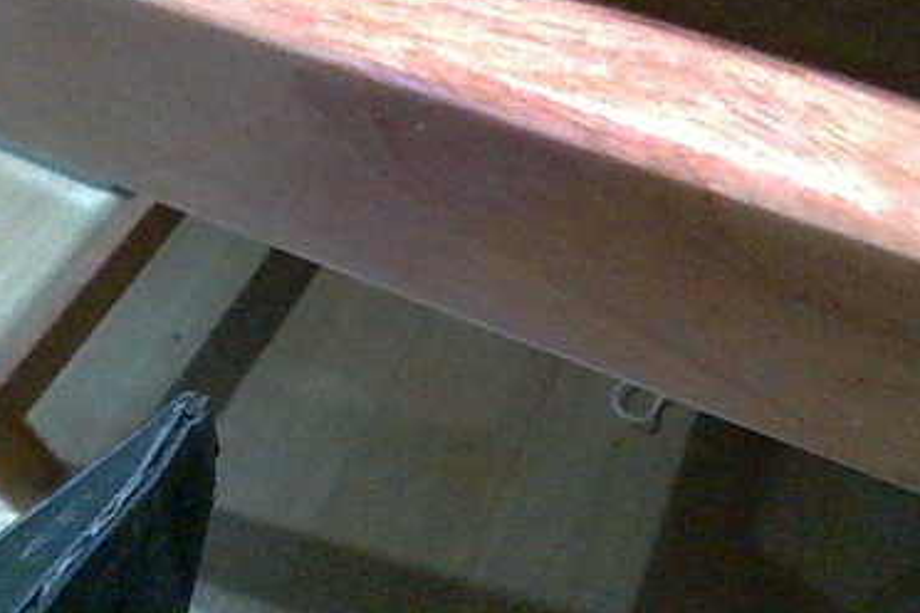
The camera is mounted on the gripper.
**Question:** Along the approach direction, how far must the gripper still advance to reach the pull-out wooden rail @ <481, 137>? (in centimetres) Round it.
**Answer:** About 2 centimetres along the axis.

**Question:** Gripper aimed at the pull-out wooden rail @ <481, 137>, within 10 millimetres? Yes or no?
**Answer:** no

